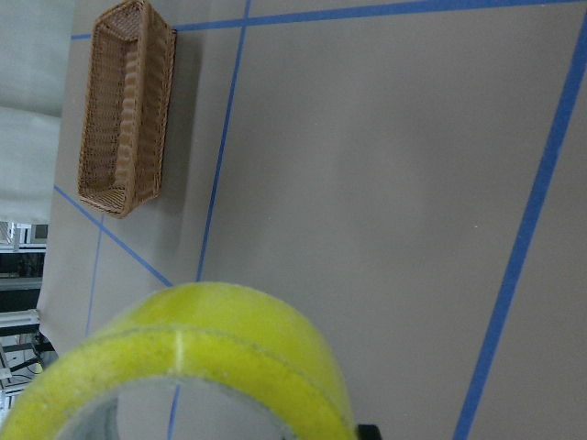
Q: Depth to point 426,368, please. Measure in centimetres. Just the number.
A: 34.3
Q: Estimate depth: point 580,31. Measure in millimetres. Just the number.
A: 276
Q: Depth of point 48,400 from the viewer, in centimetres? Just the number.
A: 10.2
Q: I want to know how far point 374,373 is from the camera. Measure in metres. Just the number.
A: 0.379
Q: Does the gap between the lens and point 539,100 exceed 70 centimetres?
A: no
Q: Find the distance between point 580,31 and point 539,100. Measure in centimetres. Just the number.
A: 4.7
